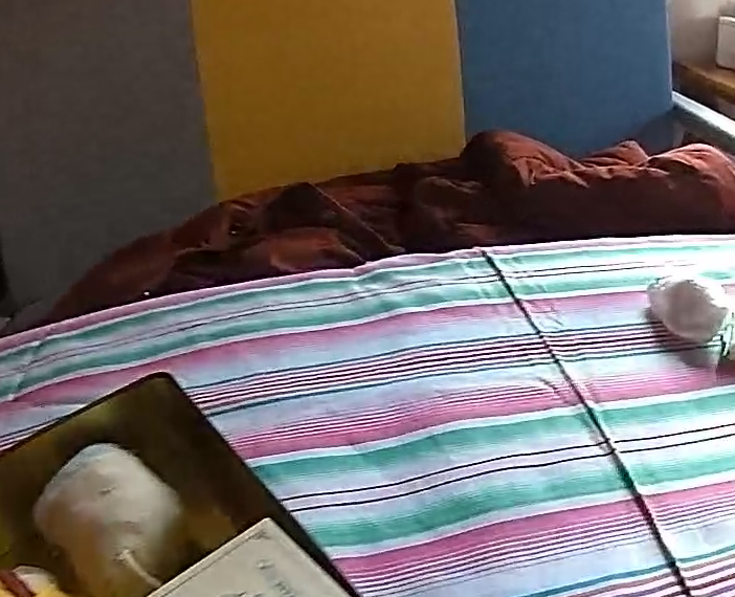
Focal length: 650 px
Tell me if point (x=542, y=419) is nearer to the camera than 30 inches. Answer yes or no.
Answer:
Yes.
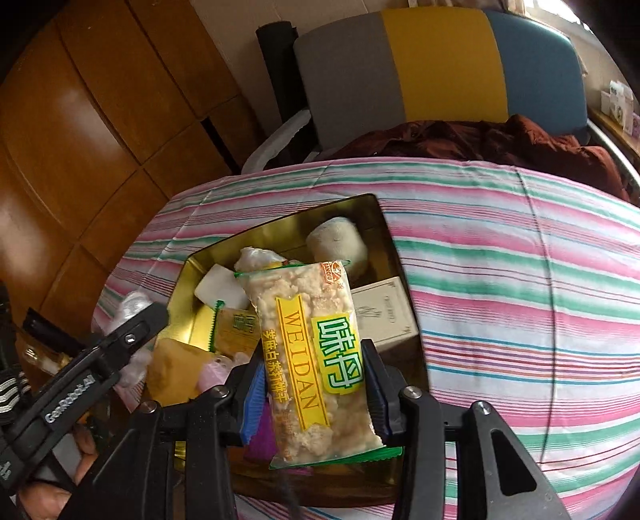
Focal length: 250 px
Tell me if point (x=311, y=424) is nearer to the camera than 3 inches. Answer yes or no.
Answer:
No.
